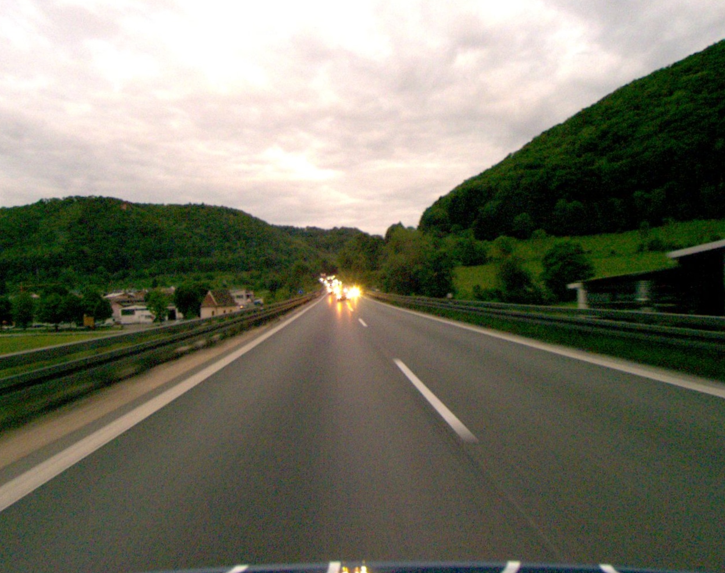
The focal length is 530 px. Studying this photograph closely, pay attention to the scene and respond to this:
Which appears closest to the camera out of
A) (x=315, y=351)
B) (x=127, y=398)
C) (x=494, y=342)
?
(x=127, y=398)

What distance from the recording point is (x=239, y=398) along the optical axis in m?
8.51

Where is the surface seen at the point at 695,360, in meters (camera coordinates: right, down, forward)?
(5.75, 1.30, 9.52)

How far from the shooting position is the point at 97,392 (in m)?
8.70

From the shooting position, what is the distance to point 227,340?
765 inches

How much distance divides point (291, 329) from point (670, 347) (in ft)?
53.9

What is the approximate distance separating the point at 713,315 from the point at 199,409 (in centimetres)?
5413

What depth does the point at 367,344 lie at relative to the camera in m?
16.5

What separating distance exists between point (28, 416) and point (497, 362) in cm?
909

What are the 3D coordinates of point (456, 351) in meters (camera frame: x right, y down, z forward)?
(2.43, 1.71, 14.11)

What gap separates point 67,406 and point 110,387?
1.90 meters

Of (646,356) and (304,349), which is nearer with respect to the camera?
(646,356)

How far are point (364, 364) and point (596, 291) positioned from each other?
162 feet

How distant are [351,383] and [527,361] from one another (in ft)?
14.5

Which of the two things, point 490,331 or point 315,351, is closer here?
point 315,351

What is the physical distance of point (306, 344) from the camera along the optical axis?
1687 cm

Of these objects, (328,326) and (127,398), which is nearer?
(127,398)

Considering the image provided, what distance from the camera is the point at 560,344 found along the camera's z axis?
1426cm

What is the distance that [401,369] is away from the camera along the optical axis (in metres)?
11.2

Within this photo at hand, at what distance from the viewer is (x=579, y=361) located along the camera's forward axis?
11.7 m

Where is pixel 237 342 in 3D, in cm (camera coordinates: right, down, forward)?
(-451, 200, 1856)

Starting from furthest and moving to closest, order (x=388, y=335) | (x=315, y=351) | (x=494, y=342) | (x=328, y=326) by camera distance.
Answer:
(x=328, y=326) → (x=388, y=335) → (x=494, y=342) → (x=315, y=351)

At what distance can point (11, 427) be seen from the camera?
21.6 feet
